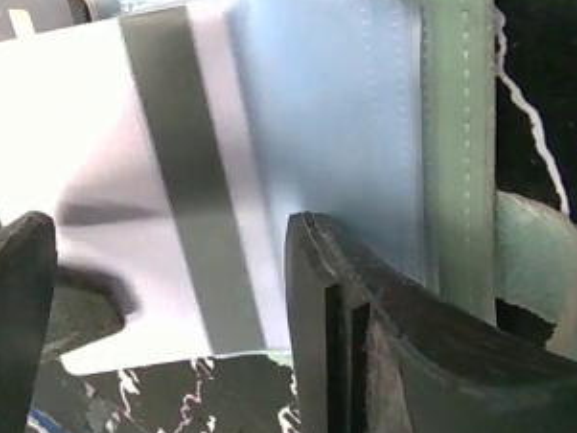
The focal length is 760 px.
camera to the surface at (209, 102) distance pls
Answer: 14.2 cm
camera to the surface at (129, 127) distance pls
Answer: 14.4 cm
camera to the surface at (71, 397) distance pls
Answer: 31.8 cm
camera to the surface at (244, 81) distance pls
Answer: 13.7 cm
